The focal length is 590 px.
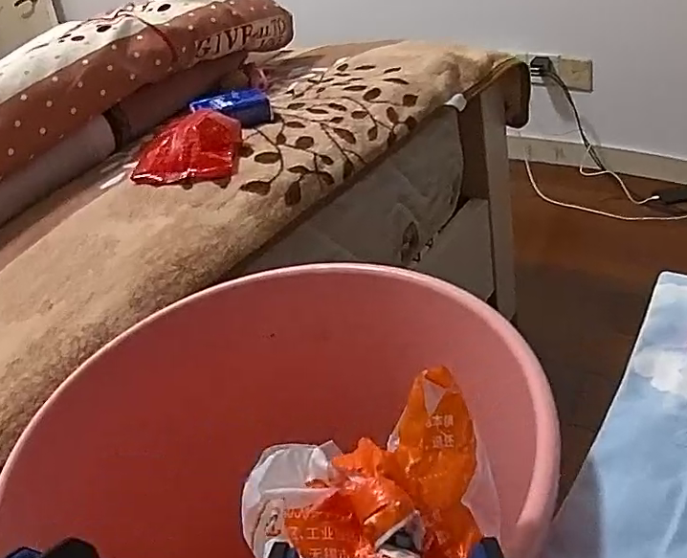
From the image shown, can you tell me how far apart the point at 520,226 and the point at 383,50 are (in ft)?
2.296

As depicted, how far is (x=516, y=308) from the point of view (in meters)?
1.036

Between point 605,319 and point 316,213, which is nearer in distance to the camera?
point 316,213

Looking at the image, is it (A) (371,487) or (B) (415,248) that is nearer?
(A) (371,487)

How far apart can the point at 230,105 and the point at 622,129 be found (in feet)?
4.174

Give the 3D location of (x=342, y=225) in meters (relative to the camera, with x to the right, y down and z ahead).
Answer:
(-0.002, -0.052, 0.570)

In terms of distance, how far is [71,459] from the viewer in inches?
9.68

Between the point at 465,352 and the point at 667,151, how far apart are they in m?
1.496

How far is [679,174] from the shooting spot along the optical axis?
4.590 feet

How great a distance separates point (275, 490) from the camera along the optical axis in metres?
0.126

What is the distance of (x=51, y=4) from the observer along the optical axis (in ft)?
7.396

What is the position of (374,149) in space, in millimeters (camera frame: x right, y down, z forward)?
(29, -131, 584)

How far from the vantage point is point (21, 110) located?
500 mm

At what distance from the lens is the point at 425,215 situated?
2.370ft

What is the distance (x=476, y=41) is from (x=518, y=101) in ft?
2.796

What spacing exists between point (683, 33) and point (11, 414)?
1.567 meters

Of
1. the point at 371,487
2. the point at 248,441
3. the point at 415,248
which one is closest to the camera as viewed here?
the point at 371,487

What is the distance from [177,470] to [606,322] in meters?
0.939

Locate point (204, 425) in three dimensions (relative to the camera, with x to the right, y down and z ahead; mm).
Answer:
(-75, 75, 300)

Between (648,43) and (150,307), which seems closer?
(150,307)

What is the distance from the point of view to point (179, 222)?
0.442 metres

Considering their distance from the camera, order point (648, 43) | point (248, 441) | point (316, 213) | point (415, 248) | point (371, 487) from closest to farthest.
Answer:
point (371, 487) → point (248, 441) → point (316, 213) → point (415, 248) → point (648, 43)

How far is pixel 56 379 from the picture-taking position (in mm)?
328
